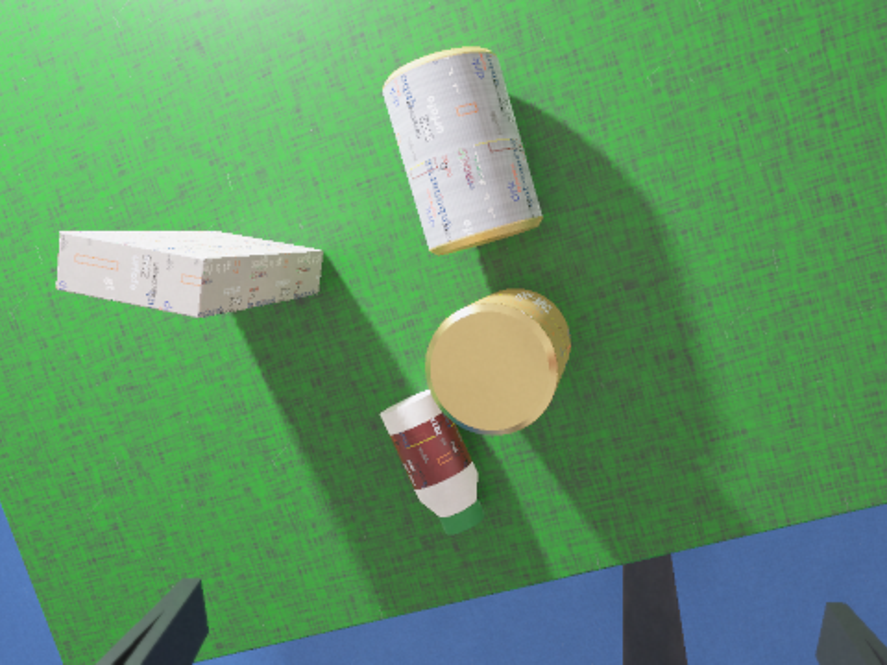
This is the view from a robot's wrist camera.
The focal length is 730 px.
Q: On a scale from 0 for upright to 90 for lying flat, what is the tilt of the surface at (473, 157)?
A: 71 degrees
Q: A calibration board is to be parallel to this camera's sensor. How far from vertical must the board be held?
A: 74 degrees
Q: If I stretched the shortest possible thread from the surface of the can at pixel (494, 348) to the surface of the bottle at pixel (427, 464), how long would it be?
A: 0.9 inches
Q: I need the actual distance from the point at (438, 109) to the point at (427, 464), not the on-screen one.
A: 8.8 inches
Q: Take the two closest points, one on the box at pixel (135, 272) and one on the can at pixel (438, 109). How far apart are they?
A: 3.4 inches
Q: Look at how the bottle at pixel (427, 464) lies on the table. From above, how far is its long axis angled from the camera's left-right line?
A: 65 degrees
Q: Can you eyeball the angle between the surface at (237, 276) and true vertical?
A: 0 degrees
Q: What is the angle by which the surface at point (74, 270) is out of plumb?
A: 90 degrees
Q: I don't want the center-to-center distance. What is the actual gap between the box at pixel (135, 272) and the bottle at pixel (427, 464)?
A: 3.8 inches
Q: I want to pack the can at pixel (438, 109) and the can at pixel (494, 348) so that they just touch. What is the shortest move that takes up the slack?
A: 1.3 inches
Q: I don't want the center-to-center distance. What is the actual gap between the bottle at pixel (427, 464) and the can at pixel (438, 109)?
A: 3.6 inches
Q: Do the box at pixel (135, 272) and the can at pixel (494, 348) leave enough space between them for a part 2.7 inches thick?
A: yes
